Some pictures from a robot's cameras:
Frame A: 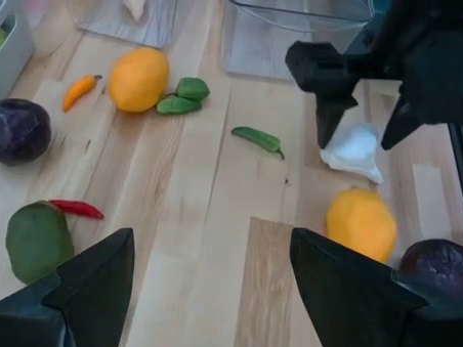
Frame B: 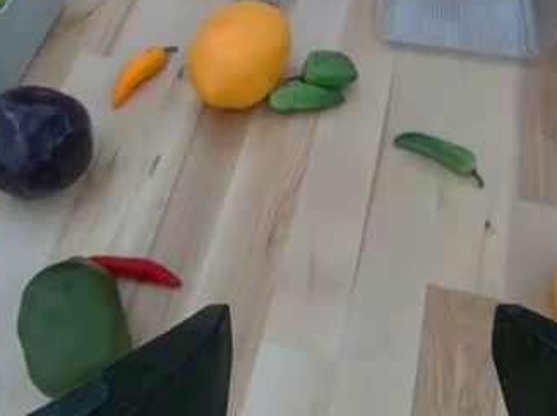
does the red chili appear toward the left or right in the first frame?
left
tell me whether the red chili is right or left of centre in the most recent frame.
left
